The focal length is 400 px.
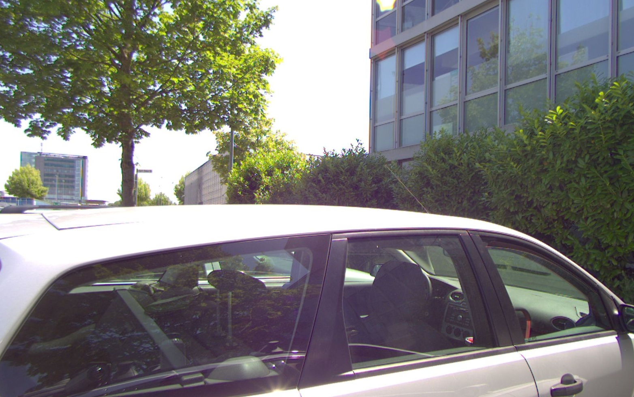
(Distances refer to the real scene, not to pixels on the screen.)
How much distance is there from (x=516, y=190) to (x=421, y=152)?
276 centimetres

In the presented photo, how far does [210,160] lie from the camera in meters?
19.9

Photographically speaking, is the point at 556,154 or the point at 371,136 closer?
the point at 556,154

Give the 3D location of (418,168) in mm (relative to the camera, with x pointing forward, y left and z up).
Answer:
(8025, -2041, 567)

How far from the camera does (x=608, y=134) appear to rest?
4735 millimetres

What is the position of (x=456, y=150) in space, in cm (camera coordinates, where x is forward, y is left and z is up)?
(702, -242, 80)

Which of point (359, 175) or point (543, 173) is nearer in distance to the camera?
point (543, 173)

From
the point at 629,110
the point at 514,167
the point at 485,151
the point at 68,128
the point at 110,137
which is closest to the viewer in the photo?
the point at 629,110

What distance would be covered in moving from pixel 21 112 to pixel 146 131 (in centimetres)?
324

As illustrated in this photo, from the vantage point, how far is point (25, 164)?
7401 centimetres

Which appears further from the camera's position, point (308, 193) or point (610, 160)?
point (308, 193)

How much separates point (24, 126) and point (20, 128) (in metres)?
0.15

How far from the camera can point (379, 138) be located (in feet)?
45.5

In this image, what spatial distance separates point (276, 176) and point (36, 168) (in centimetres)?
8196

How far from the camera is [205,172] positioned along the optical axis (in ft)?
183

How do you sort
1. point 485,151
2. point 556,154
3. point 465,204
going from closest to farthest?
point 556,154
point 485,151
point 465,204

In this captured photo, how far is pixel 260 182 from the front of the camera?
12184 millimetres

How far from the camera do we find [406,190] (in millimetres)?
7874

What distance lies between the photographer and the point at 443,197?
7.16 meters

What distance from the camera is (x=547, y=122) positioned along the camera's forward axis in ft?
17.0

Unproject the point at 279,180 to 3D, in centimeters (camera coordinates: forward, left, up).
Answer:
(1182, 112, 52)

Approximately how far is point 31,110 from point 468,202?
30.0 ft

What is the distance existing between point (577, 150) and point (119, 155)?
339 inches
